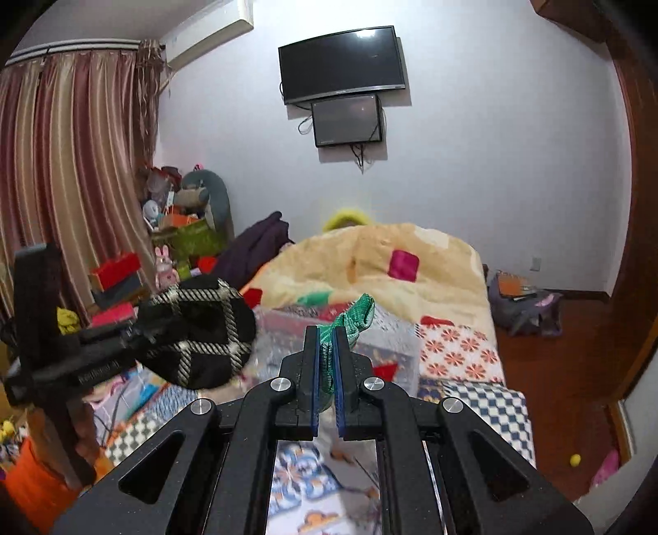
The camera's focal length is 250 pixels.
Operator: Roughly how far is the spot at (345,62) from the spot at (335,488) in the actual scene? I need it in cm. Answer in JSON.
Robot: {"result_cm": 166.9}
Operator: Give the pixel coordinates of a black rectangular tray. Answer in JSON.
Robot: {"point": null}
